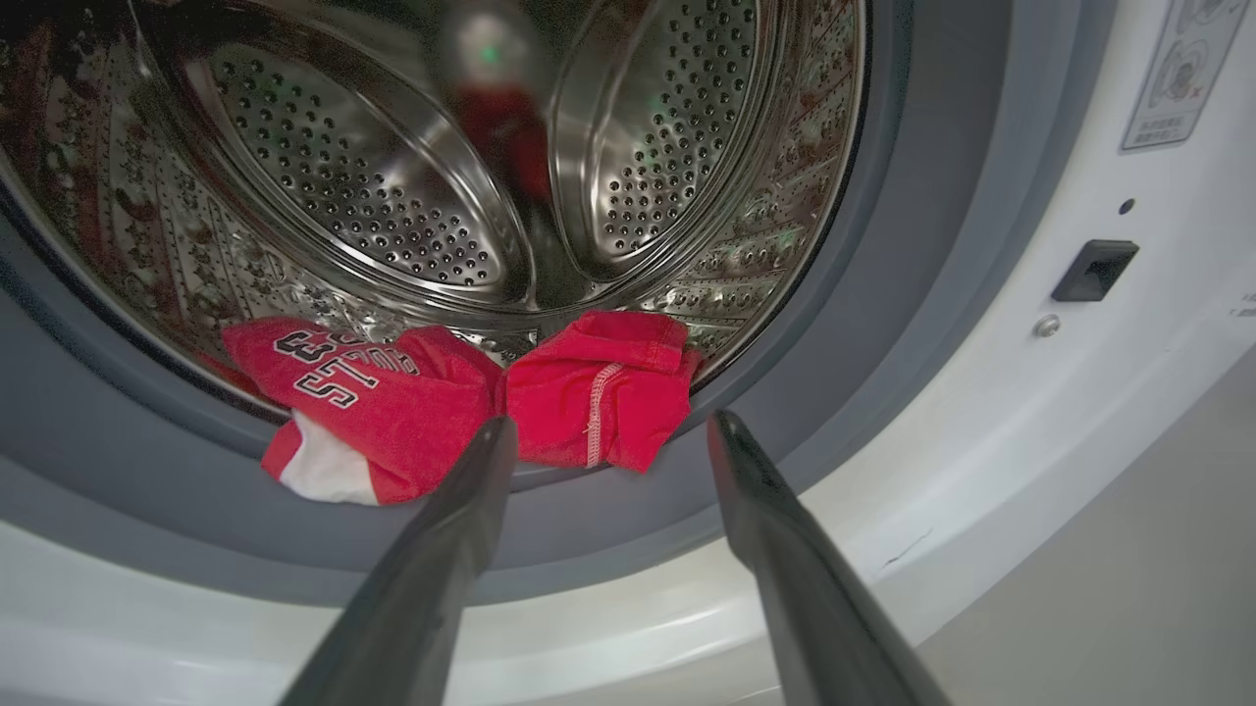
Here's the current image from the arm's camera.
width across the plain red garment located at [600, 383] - 8.8 centimeters
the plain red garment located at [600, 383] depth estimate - 22.9 centimeters
